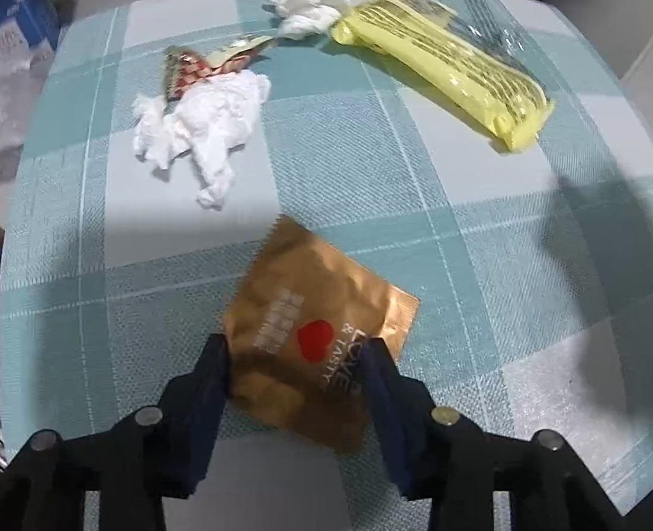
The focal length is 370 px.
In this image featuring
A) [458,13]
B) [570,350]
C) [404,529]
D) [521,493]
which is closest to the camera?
[521,493]

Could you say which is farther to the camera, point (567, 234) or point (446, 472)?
point (567, 234)

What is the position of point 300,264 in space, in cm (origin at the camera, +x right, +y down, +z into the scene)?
(-0.8, 0.0, 11.5)

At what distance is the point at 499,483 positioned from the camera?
0.066m

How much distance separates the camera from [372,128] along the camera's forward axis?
0.156m

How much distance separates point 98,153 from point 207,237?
73mm

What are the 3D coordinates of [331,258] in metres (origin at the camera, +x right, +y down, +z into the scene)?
(0.002, -0.002, 0.118)

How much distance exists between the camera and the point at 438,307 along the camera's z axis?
5.19 inches

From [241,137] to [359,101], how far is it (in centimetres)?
6.2

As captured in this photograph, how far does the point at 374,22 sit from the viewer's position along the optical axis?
0.508ft

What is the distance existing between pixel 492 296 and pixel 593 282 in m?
0.065

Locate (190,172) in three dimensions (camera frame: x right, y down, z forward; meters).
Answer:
(-0.055, -0.038, 0.139)

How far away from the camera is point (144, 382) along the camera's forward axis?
0.111 m

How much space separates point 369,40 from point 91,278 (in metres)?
0.166

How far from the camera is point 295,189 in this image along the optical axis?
0.464 ft

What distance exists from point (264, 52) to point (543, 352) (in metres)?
0.195

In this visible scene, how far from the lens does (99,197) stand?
13.1 cm

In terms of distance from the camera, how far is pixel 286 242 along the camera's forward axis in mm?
117

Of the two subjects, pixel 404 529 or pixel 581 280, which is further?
pixel 581 280

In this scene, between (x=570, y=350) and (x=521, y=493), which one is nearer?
(x=521, y=493)

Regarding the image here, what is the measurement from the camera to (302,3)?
0.502 ft

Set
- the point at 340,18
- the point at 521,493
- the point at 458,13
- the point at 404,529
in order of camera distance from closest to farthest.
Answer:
the point at 521,493, the point at 404,529, the point at 340,18, the point at 458,13

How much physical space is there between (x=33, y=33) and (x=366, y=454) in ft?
3.919
